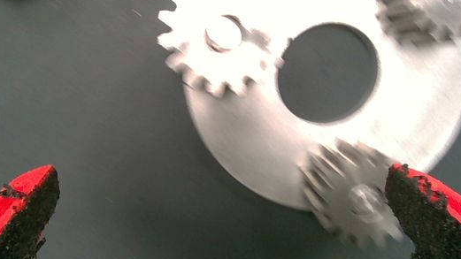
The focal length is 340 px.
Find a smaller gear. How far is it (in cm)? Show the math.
Position in the image: (344, 177)
Edge pixels: (343, 142), (357, 243)
Apparent size = √((357 − 343)² + (243 − 142)²) = 102 px
Real size ≈ 4.6 cm
Depth = focal length × real size ÷ apparent size = 340 × 4.6 ÷ 102 = 15.3 cm
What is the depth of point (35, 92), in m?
0.177
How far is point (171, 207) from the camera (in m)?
0.182
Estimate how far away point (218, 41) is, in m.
0.135
